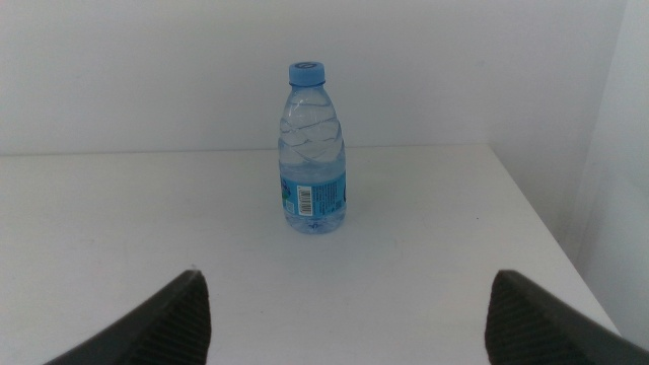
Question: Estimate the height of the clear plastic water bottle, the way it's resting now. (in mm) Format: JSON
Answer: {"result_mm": 165}

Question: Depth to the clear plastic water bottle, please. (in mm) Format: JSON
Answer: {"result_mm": 417}

